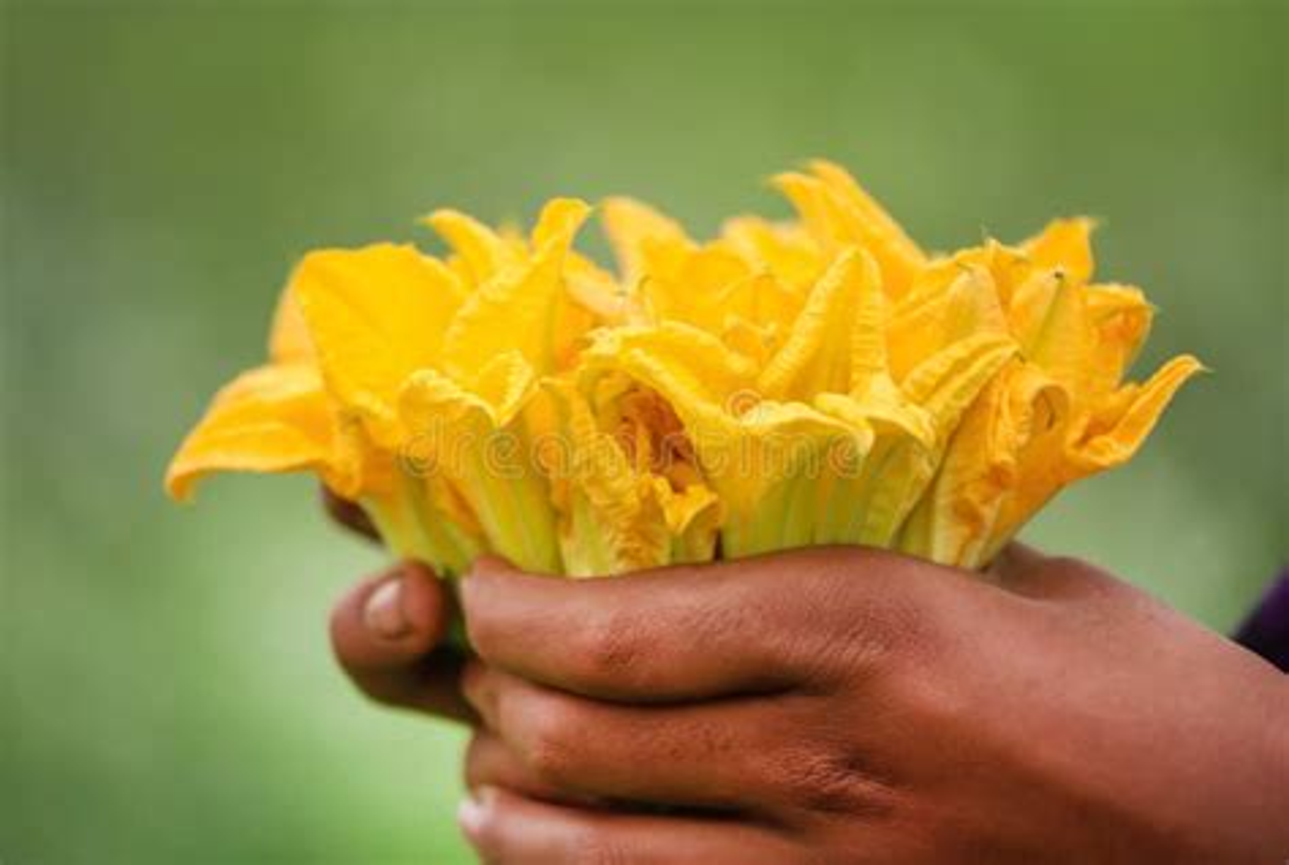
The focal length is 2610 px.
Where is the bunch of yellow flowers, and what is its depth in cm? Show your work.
Position in the image: (697, 390)
Edge pixels: (216, 398), (1195, 365)
Apparent size = sqrt((1195 - 216)^2 + (398 - 365)^2) = 980 px
Physical size: about 18.0 cm
Distance from the camera = focal length * physical size / apparent size = 2610 * 18.0 / 980 = 47.9 cm
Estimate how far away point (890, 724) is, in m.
0.460
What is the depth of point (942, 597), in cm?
46.5
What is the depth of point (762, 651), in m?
0.463
